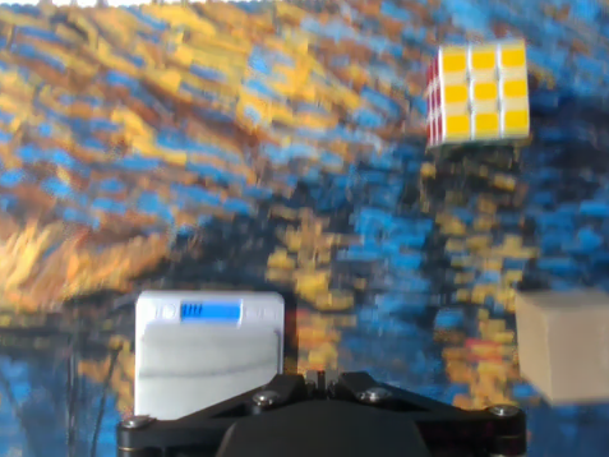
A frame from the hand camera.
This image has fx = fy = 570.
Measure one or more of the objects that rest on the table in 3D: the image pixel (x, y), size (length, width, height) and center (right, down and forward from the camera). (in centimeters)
1. Rubik's cube: [474, 92]; [6.1, 5.8, 5.5]; [11.2, -8.7, 38.6] cm

